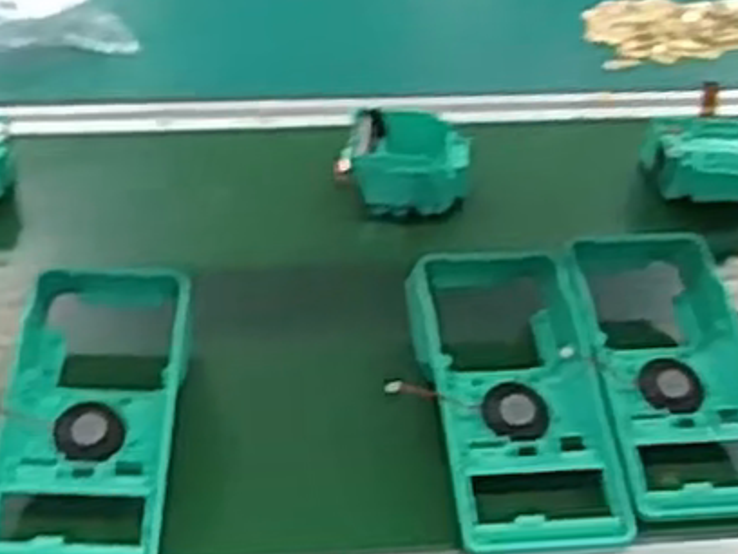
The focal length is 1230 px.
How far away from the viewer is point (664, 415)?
63.6 centimetres

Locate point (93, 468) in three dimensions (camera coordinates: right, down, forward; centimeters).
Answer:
(-13.1, 9.1, 58.3)

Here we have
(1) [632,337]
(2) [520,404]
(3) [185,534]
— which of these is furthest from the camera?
(1) [632,337]

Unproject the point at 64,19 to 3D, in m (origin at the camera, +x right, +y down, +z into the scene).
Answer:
(-0.241, -0.204, 0.964)

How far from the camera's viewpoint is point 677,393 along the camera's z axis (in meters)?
0.65

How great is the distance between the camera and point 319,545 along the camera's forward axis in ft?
1.91

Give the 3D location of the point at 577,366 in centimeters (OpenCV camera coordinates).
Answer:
(10.7, 4.6, 63.8)

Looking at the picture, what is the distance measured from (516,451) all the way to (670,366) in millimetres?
110

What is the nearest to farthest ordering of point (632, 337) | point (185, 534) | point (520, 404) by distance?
1. point (185, 534)
2. point (520, 404)
3. point (632, 337)

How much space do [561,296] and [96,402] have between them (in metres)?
0.25

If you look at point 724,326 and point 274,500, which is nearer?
point 274,500

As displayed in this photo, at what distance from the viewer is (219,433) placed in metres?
0.63

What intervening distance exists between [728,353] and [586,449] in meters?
0.11

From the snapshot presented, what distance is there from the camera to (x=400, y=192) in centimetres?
79.6

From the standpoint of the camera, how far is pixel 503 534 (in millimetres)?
581

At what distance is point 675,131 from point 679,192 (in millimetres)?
46

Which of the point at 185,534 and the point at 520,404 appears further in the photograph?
the point at 520,404

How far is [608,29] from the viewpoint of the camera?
1098mm

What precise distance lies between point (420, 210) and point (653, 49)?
343mm

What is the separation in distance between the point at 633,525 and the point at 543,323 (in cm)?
14.6

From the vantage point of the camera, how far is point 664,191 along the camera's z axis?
2.778 ft

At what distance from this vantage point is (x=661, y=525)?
1.956 ft
